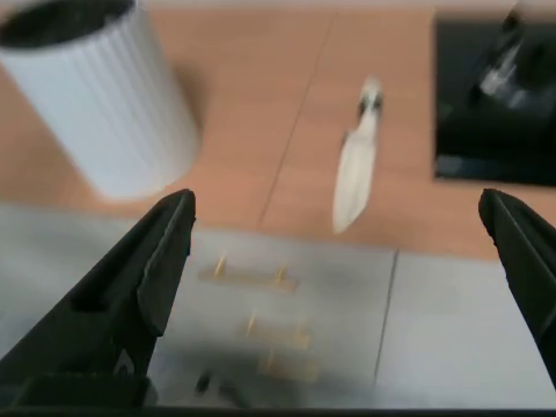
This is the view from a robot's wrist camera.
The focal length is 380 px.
From the viewpoint of this photo, the holder at column 100, row 94 is 398 millimetres away.
Comparing how far the point at column 312, row 291 and the knife at column 357, row 156 are from the camera, the nearer is the knife at column 357, row 156.
From the viewpoint of this photo, the point at column 55, row 254 is 771 millimetres away.
Ranking the point at column 337, row 255 and the point at column 511, row 33 by depth, the farther comes out as the point at column 511, row 33.
The distance between the lens and the point at column 408, row 57 is 642 millimetres.
In the real scene, the holder at column 100, row 94 and the knife at column 357, row 156 are separated by 304 millimetres, point to point.
Along the camera's viewing axis, the point at column 50, row 216 is 593 millimetres out.
The distance between the lens and the point at column 225, row 93 is 640 millimetres.
